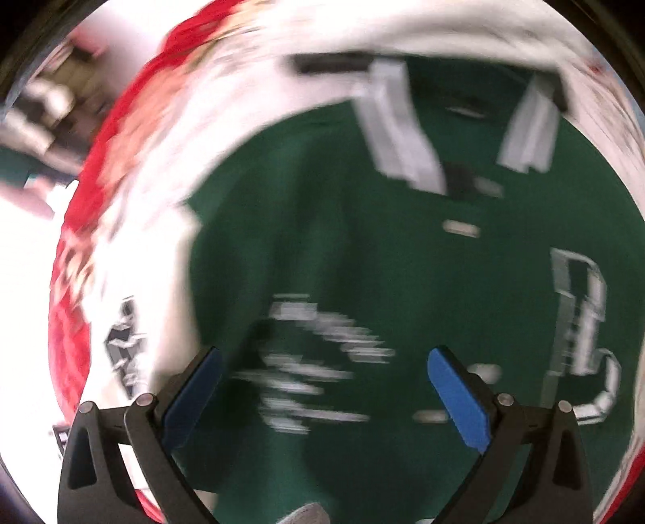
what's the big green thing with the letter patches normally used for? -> wearing as clothing
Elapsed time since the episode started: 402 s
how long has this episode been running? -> It has been running for 402 s.
What is the distance between the camera and the spot at [226, 300]? Report lengths in millimeters. -> 162
How far from the camera would you say the spot at [277, 202] is? Report lengths in millimeters. -> 163
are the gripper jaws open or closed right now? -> The jaws are open, with a wide gap between the blue pads.
i need the depth for the green varsity jacket at pixel [363, 250]
Report lengths in millimeters. -> 149
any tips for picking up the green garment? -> Pinch a fold of the fabric and lift slowly so it doesn't slip or drag the other cloth along.
depth from camera for the spot at [367, 285]
Report lengths in millimeters. -> 146
